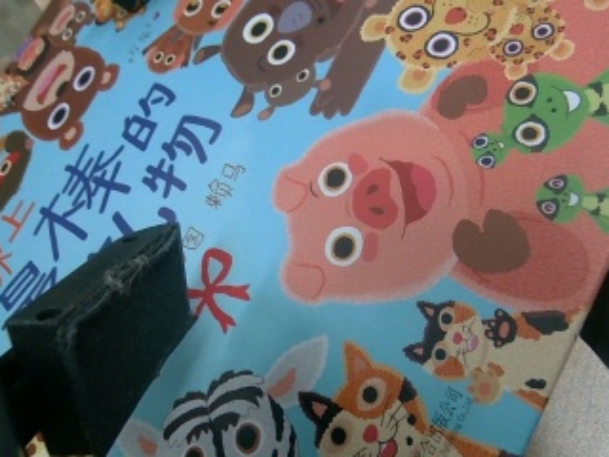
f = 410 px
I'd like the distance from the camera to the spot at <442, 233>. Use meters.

About 0.079 meters

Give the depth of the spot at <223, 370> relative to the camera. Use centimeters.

About 9.4 centimeters

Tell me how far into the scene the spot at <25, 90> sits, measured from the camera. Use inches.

About 7.7 inches

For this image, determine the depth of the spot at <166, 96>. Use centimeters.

About 14.1 centimeters

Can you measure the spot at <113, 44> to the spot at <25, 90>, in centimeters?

About 5.2 centimeters

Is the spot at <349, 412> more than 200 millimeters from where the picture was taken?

No

